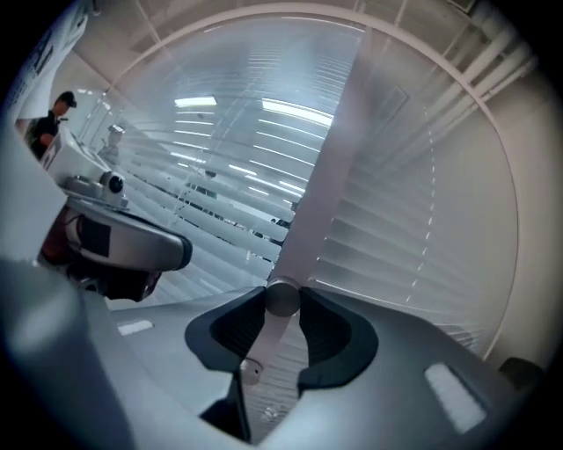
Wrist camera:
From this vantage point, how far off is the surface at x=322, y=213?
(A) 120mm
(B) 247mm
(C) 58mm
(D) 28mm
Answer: A
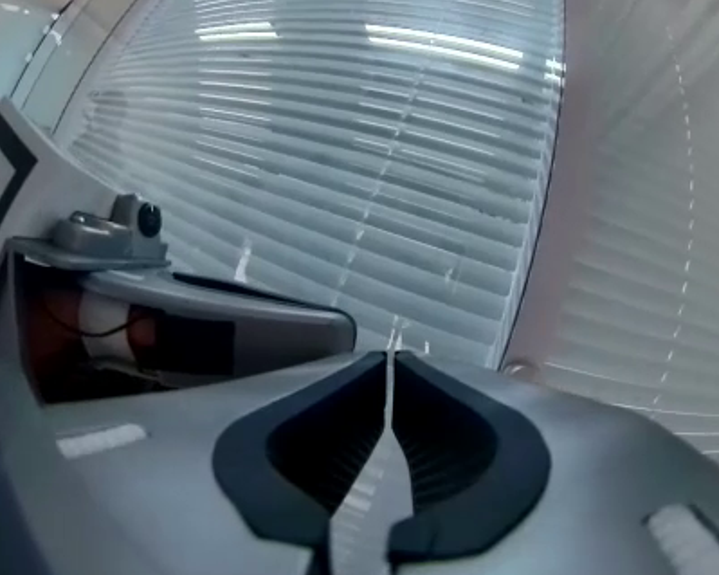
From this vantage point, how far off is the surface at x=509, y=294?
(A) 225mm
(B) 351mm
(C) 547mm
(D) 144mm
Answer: A
